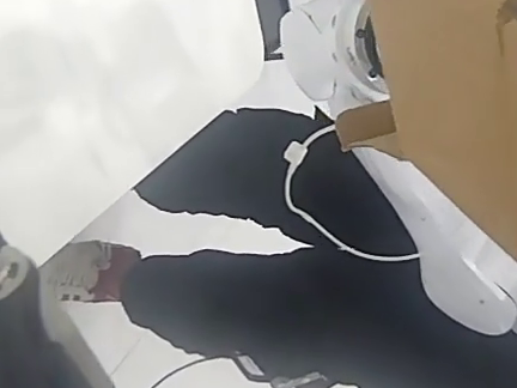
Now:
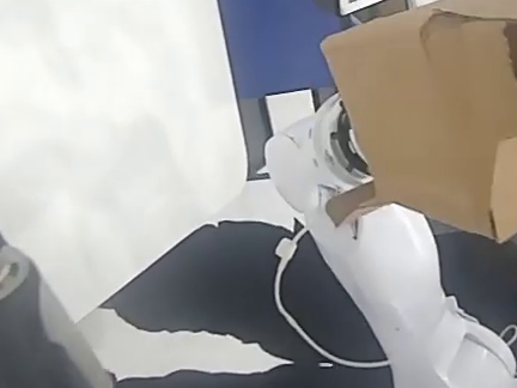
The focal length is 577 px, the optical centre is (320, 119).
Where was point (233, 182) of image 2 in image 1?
[250, 69]
